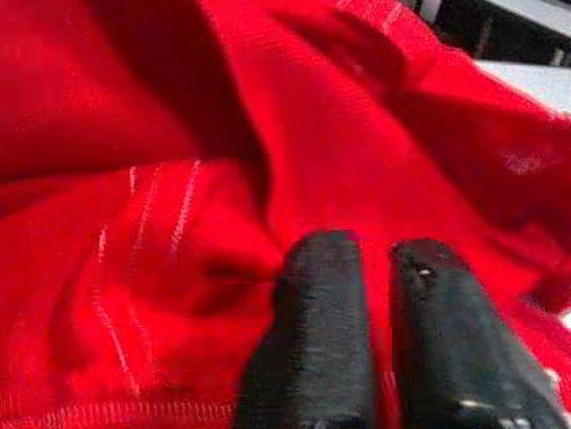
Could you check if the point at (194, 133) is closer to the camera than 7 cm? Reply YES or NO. NO
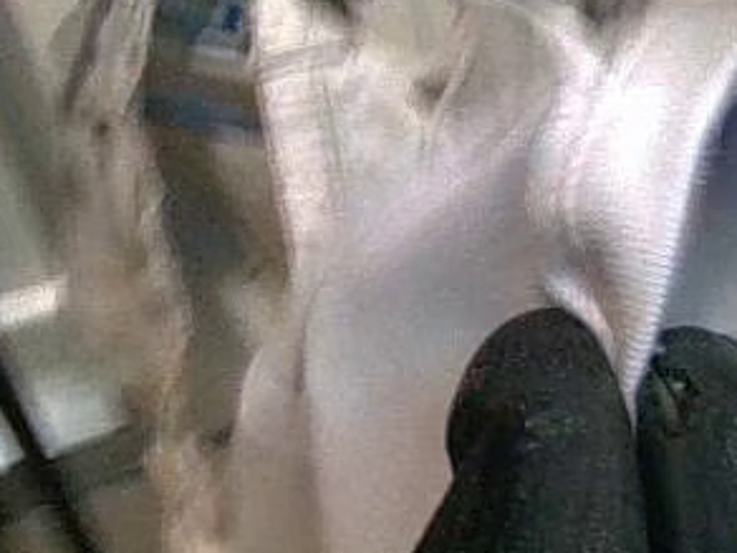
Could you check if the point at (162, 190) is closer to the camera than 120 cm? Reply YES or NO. YES
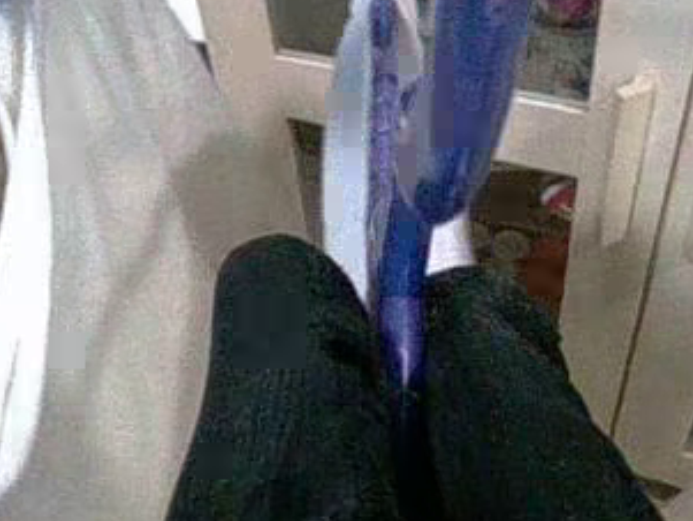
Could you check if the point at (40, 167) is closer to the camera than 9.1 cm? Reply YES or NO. NO
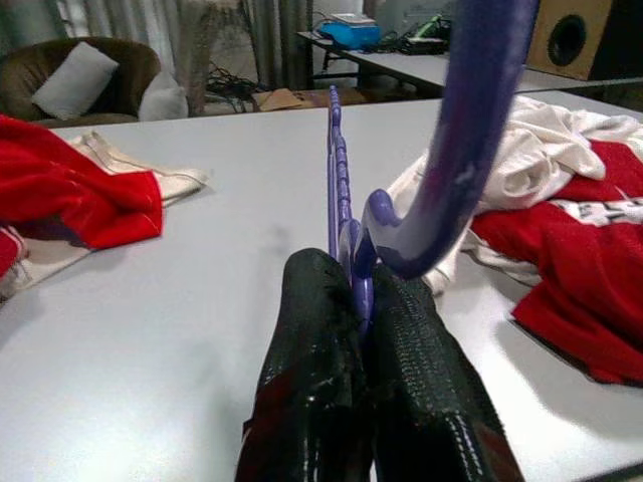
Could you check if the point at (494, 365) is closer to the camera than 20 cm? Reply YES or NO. NO
